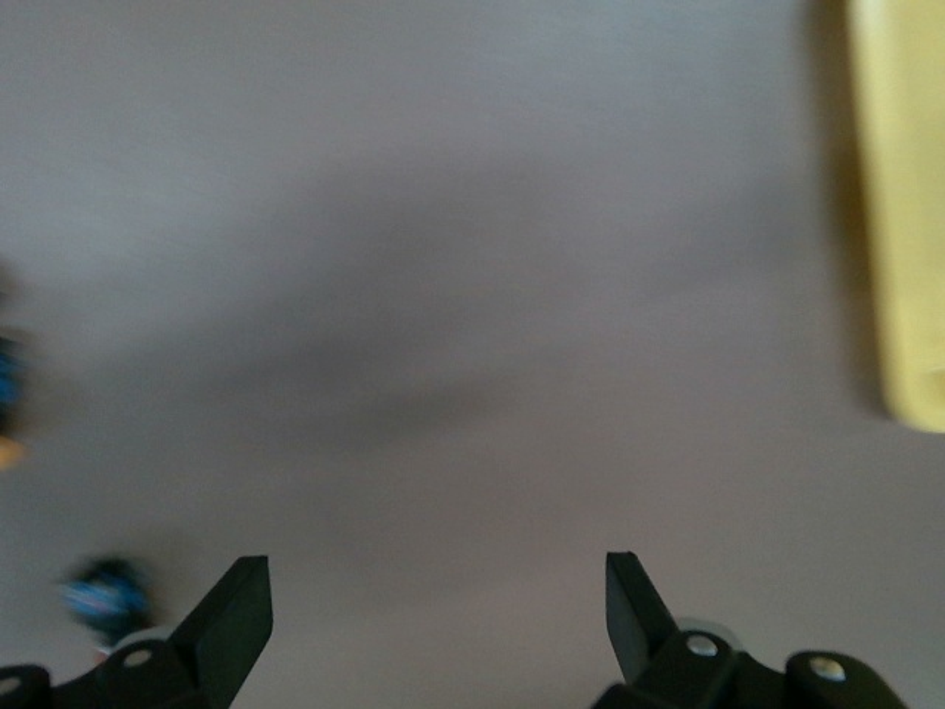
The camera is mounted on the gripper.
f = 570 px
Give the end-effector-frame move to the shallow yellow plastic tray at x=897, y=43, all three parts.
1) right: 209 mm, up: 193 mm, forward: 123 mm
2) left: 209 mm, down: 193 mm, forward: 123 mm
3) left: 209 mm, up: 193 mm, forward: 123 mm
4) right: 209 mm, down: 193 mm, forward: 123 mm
1)
